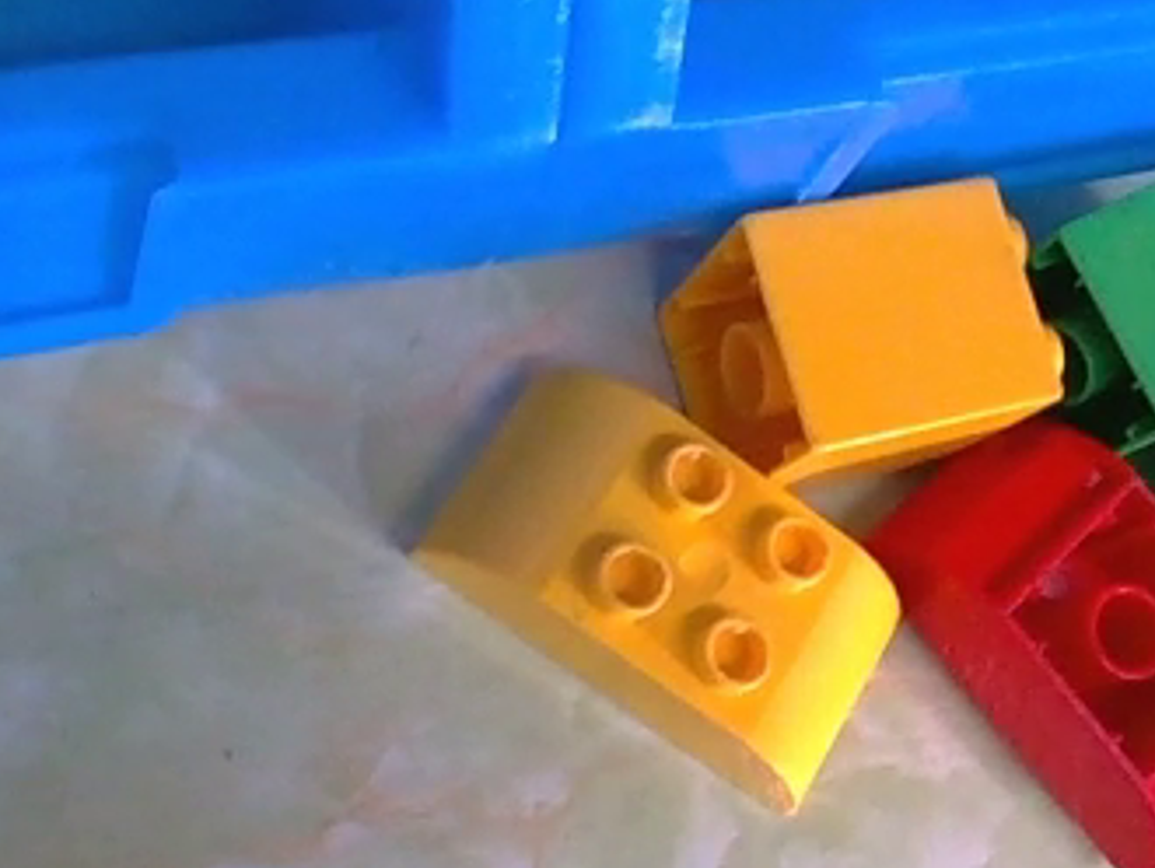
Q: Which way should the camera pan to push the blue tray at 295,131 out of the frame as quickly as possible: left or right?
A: Right.
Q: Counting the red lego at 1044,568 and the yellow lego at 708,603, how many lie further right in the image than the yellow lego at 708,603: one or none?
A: One.
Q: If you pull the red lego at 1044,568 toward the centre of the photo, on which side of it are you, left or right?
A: Left.
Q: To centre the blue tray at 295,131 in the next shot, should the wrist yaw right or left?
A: Left.
